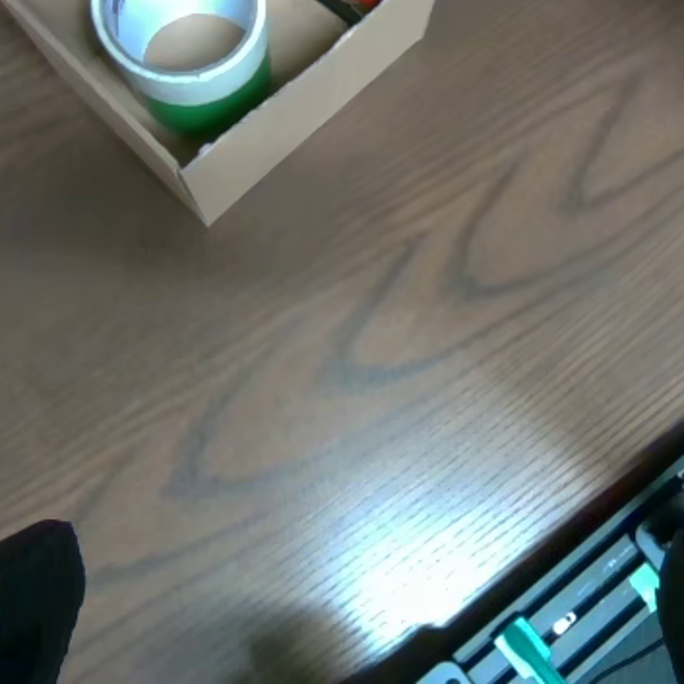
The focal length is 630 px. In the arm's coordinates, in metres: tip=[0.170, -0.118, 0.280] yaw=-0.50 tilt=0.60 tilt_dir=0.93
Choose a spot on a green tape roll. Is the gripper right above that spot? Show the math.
Green tape roll: at (185, 35)
Spot straight below the gripper: (317, 455)
Error right in the picture ≈ -0.089 m
Error up in the picture ≈ 0.263 m
Picture right, in the arm's axes = (cos(yaw), sin(yaw)) = (cos(-0.50), sin(-0.50)) = (0.878, -0.479)
Picture up, in the arm's axes = (-sin(yaw), cos(yaw)) = (0.479, 0.878)
Move = error right * picture right + error up * picture up = -0.089 * (0.878, -0.479) + 0.263 * (0.479, 0.878) = (0.048, 0.274) m
Target = tip + move = (0.170, -0.118) + (0.048, 0.274) = (0.218, 0.156) m
Length of the move = sqrt(0.048^2 + 0.274^2) = 0.278 m
Lined up (within 0.02 m)? 0.278 >= 0.02, so no
